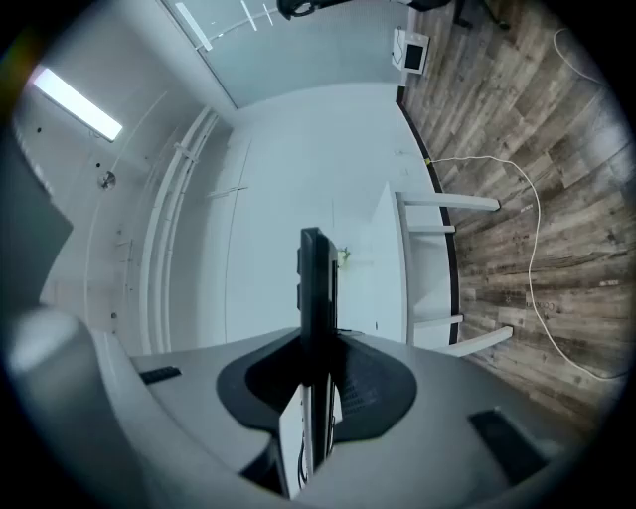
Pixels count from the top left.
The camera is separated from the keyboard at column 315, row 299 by 0.08 m.
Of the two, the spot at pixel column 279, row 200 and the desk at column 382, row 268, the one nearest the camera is the desk at column 382, row 268.
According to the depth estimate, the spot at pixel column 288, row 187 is 1.44 m from the camera.
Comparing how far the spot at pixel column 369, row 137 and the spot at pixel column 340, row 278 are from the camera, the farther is the spot at pixel column 369, row 137.
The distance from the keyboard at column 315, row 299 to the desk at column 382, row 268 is 0.86 m.
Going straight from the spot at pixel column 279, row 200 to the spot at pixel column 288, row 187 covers 0.16 m.
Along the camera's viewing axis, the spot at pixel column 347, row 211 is 1.29 m out.
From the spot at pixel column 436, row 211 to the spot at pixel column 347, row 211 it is 0.80 m.
